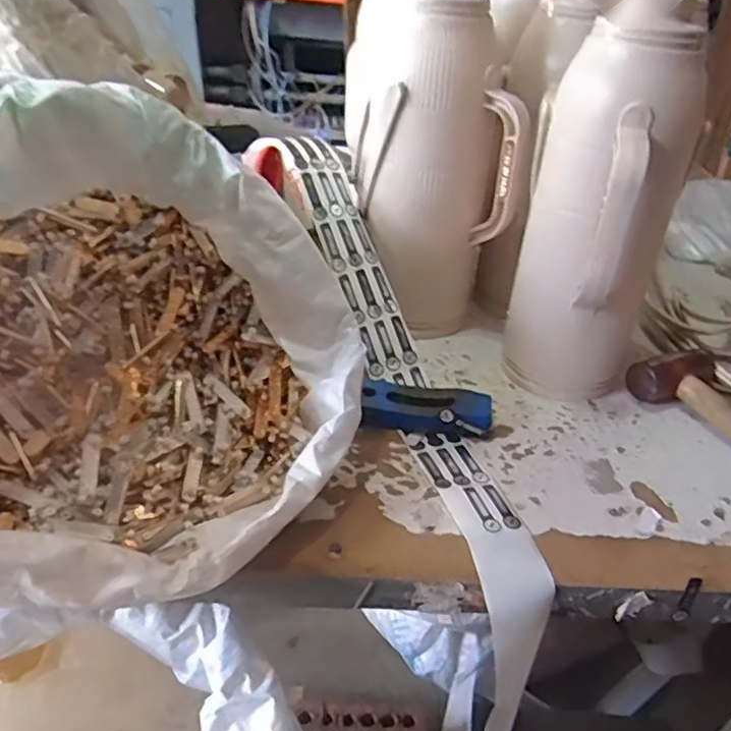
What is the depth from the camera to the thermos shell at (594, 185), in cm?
60.2
